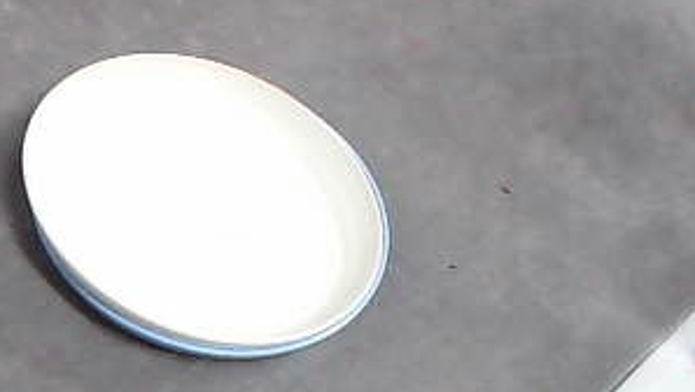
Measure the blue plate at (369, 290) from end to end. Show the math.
Real size ≈ 20.3 cm
Endpoints: (27, 122), (374, 295)
Size in the image = √((374 − 27)² + (295 − 122)²) = 388 px
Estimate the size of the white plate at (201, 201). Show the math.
Real size ≈ 20.2 cm
Endpoints: (20, 154), (386, 264)
Size in the image = √((386 − 20)² + (264 − 154)²) = 382 px
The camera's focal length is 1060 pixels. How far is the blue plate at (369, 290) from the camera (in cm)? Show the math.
Depth = focal length × real size / size in the image = 1060 × 20.3 / 388 = 55.5 cm
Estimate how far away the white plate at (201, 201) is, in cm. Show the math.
Depth = focal length × real size / size in the image = 1060 × 20.2 / 382 = 56.1 cm
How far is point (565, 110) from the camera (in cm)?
72.1
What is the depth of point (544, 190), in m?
0.670
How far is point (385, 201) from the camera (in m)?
0.637
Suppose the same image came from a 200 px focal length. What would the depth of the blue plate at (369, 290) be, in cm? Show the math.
Depth = focal length × real size / size in the image = 200 × 20.3 / 388 = 10.5 cm
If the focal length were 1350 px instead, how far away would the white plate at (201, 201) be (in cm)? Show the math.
Depth = focal length × real size / size in the image = 1350 × 20.2 / 382 = 71.4 cm
